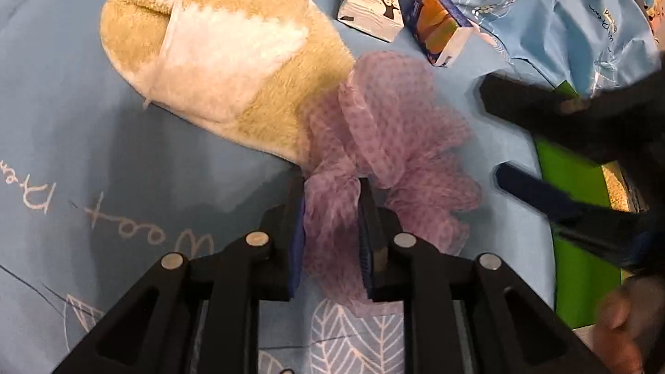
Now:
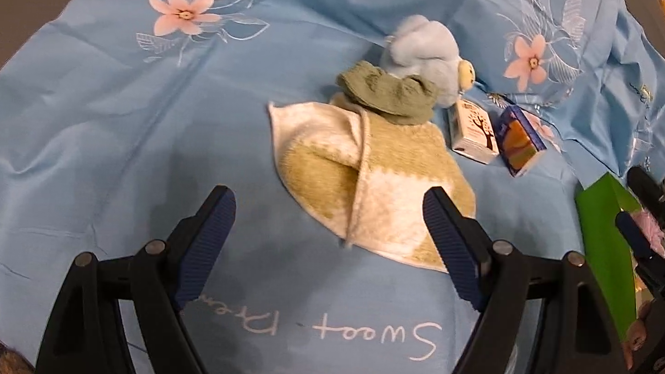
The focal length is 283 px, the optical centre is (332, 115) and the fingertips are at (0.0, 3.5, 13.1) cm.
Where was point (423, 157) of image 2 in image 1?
out of view
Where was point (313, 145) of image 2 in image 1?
out of view
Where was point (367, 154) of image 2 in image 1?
out of view
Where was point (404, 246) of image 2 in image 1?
[217, 107]
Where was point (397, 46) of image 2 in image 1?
out of view
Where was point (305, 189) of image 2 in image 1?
[115, 41]
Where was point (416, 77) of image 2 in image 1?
out of view
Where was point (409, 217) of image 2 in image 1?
[226, 66]
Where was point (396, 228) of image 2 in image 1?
[206, 81]
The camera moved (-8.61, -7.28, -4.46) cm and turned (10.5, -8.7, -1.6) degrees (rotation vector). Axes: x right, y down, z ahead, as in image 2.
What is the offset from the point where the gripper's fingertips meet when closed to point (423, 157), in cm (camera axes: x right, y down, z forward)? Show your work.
Same point in image 1: out of view, so can't triangulate
Depth ≈ 20.6 cm
Right of the camera ≈ 6.9 cm
Down from the camera ≈ 3.2 cm
From the fingertips = (right, down, depth) - fingertips = (6.9, 3.2, 20.6) - (0.0, 3.5, 13.1) = (6.9, -0.3, 7.5) cm
Between the fingers? no
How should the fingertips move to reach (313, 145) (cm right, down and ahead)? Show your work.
Same point in image 1: out of view, so can't triangulate
Depth ≈ 19.9 cm
Right of the camera = (x - centre x) · depth / focal length = (313 - 332) · 19.9 / 283 = -1.3 cm
Down from the camera = (y - centre y) · depth / focal length = (145 - 115) · 19.9 / 283 = 2.1 cm
From the fingertips = (right, down, depth) - fingertips = (-1.3, 2.1, 19.9) - (0.0, 3.5, 13.1) = (-1.3, -1.4, 6.8) cm
Between the fingers? no
